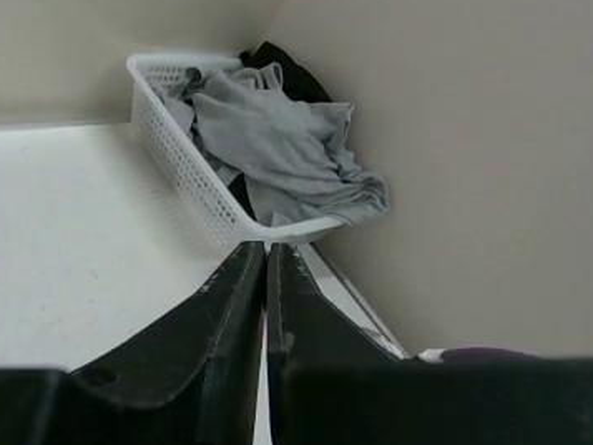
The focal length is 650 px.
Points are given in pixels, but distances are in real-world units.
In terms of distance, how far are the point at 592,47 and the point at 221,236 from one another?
48.9 cm

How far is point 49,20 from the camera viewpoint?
0.76 metres

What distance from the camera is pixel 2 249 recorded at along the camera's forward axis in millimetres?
691

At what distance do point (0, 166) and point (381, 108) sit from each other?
50.2 cm

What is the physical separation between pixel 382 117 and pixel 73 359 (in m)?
0.51

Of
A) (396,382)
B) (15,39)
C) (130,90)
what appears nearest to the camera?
(396,382)

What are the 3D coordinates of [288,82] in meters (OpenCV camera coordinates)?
(-0.012, -0.203, 0.928)

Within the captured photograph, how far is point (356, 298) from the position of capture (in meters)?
0.95

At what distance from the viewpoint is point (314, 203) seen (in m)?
0.90

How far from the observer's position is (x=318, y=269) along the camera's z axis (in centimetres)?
94.9

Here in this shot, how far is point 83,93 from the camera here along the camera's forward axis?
0.89 meters

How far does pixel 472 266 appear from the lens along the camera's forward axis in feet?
2.78

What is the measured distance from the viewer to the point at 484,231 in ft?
2.71

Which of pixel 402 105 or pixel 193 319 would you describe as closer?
pixel 193 319

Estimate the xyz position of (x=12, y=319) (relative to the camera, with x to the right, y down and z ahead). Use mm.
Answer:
(-282, 96, 643)

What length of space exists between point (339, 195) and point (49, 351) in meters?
0.44

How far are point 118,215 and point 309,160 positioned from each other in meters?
0.27

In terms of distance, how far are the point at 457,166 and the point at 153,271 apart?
405mm

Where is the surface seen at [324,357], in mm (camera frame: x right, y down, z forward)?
(4, 17, 83)

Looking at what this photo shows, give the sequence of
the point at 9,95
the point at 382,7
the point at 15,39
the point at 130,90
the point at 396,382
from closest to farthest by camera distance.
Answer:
the point at 396,382, the point at 15,39, the point at 9,95, the point at 382,7, the point at 130,90

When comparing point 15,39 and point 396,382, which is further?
point 15,39

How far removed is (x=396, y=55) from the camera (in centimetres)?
86.7
